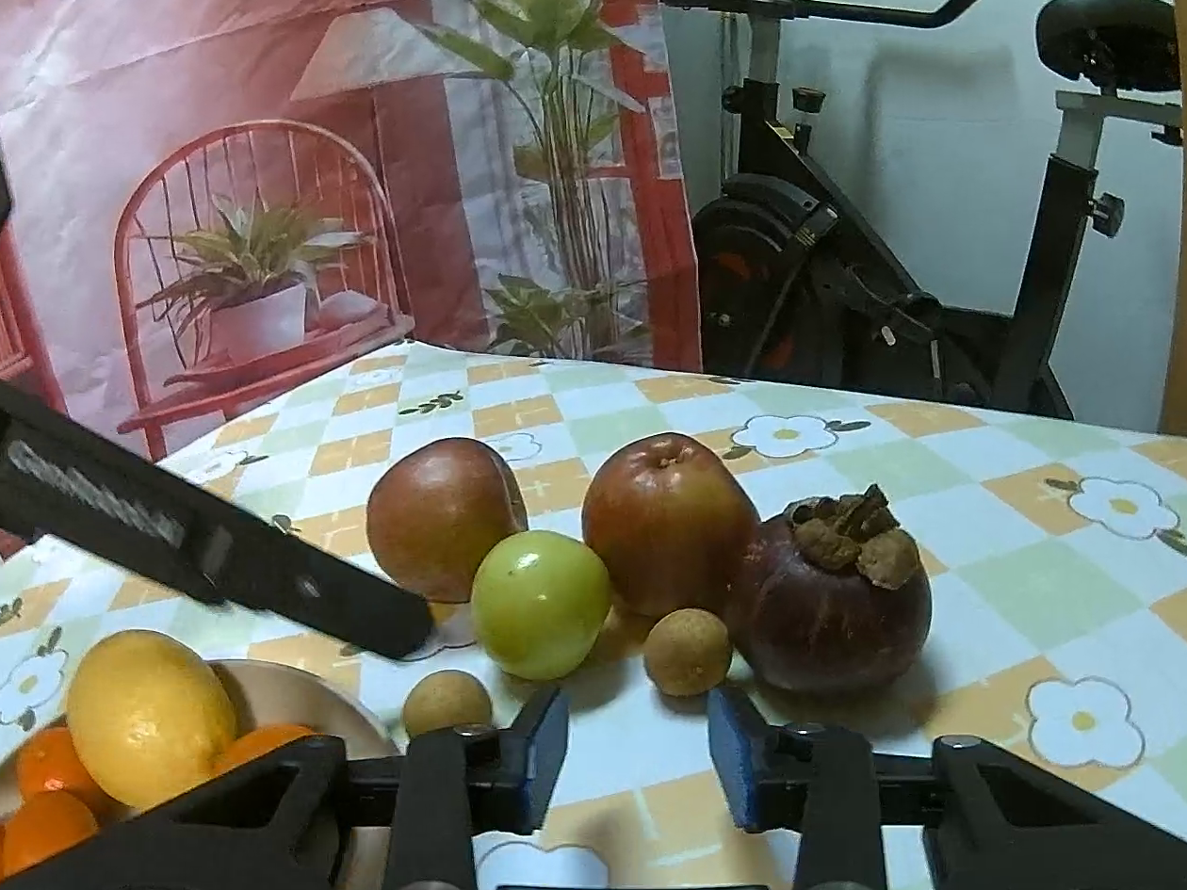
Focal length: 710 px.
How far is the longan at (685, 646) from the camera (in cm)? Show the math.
Physical size ≈ 2.6 cm
Endpoints: (677, 610), (698, 696)
Size in the image = √((698 − 677)² + (696 − 610)²) = 89 px
Depth = focal length × physical size / size in the image = 710 × 2.6 / 89 = 20.7 cm
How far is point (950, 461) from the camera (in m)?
0.315
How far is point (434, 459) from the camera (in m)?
0.238
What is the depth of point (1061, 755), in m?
0.165
